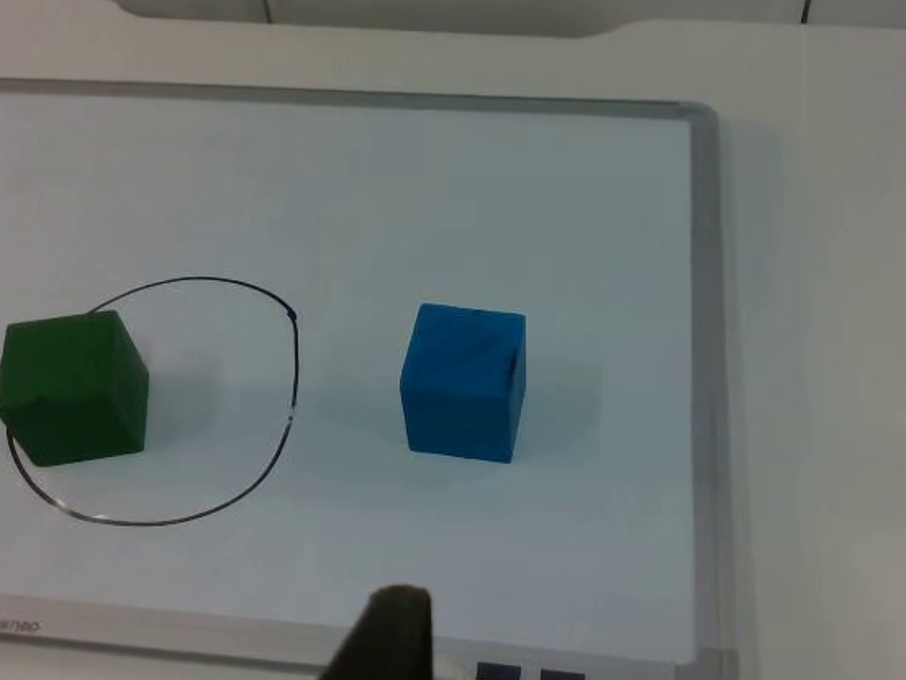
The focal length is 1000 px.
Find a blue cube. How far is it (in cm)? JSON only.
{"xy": [464, 380], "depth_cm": 42.8}
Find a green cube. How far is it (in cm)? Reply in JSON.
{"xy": [71, 390], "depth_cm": 43.9}
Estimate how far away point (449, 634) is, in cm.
41.1
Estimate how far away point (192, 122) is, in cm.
64.8
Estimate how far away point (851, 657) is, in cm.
40.4
